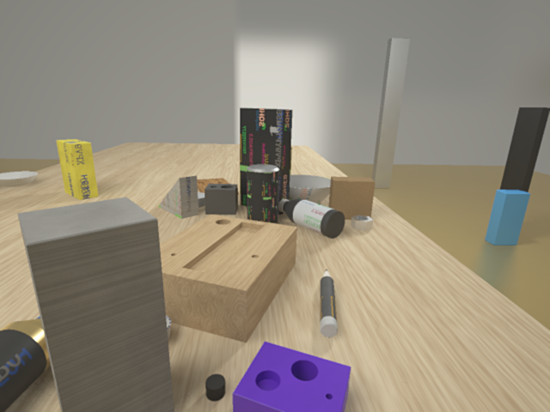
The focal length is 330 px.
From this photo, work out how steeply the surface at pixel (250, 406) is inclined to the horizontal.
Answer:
around 90 deg
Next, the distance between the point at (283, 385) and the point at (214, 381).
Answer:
around 0.07m
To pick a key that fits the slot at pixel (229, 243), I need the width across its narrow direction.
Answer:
around 0.04m
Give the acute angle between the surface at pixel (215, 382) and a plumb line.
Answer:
around 90 deg
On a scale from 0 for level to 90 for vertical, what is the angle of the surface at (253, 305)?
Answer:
around 90 deg
